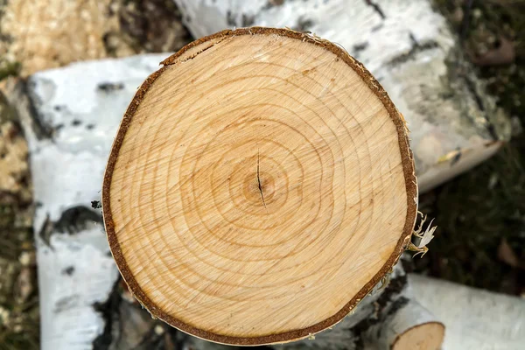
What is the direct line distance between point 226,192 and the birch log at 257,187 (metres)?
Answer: 0.015 m
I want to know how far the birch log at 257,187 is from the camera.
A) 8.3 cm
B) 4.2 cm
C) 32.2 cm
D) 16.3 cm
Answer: C) 32.2 cm
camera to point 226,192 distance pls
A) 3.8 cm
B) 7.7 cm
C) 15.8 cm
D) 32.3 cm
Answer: D) 32.3 cm
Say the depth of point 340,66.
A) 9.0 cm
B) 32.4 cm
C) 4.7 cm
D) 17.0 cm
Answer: B) 32.4 cm
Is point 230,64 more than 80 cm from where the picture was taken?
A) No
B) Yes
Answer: A) No
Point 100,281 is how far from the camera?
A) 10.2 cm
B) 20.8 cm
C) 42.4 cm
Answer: C) 42.4 cm
